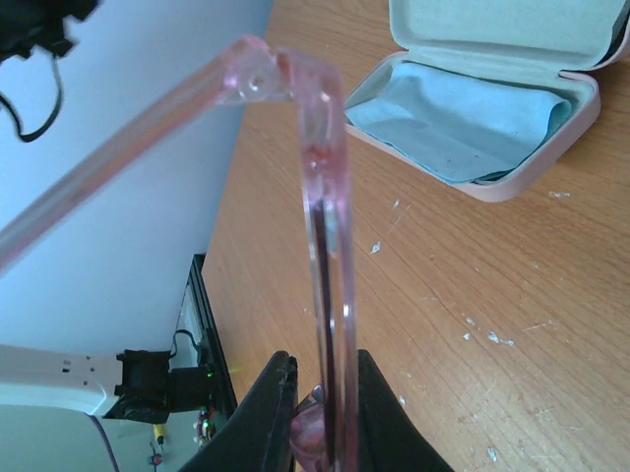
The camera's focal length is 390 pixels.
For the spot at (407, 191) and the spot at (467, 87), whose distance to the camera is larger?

The spot at (407, 191).

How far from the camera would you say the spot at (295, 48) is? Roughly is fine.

Approx. 19 inches.

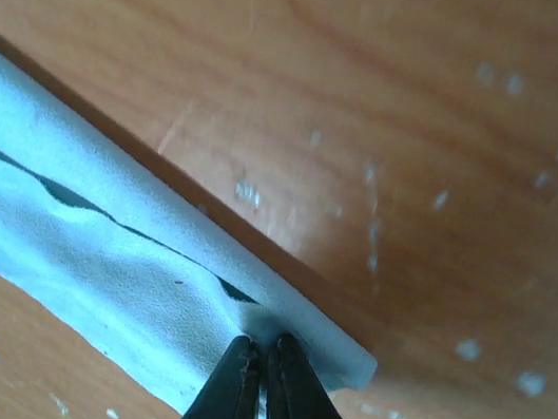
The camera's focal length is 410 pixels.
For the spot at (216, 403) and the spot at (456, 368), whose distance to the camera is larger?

The spot at (456, 368).

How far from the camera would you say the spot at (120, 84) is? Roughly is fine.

Approx. 3 inches.

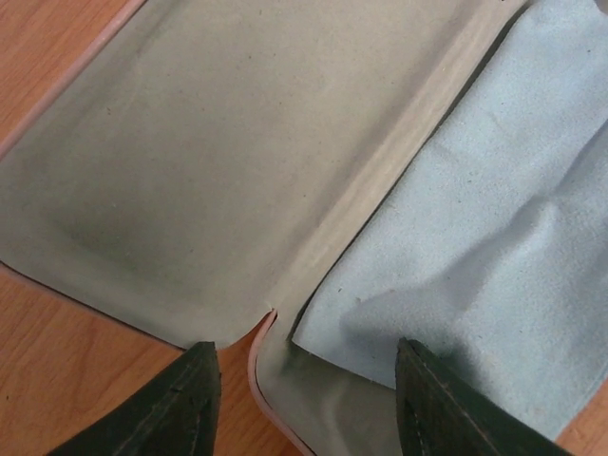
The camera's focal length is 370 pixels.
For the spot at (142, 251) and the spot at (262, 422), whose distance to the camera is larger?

The spot at (142, 251).

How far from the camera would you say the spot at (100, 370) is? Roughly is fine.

Approx. 5 inches.

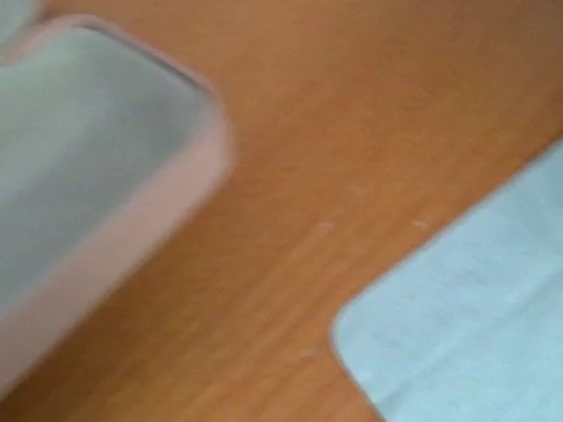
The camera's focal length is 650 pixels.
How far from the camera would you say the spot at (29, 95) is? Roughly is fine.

Approx. 6 inches.

